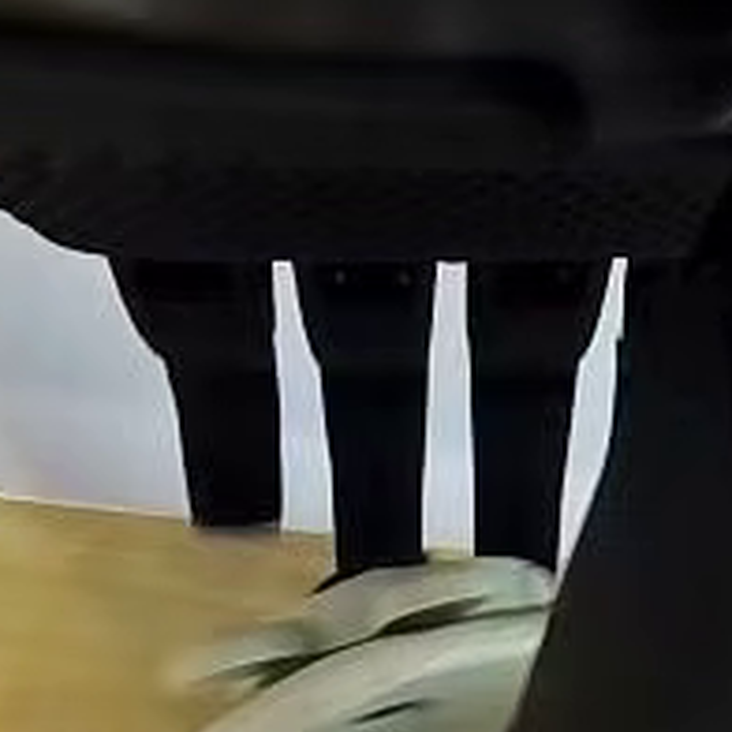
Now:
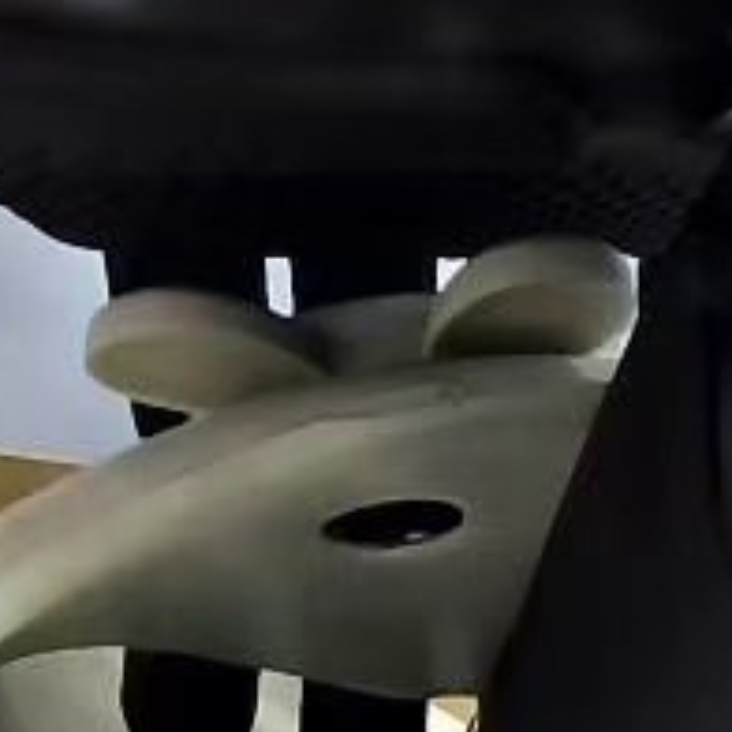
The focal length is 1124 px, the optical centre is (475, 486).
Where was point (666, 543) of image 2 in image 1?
on the gripper
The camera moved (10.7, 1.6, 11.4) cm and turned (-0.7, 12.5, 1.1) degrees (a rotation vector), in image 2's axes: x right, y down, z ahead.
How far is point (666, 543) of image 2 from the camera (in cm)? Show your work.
In image 1: it moves with the camera, so can't triangulate
Depth: about 6.4 cm
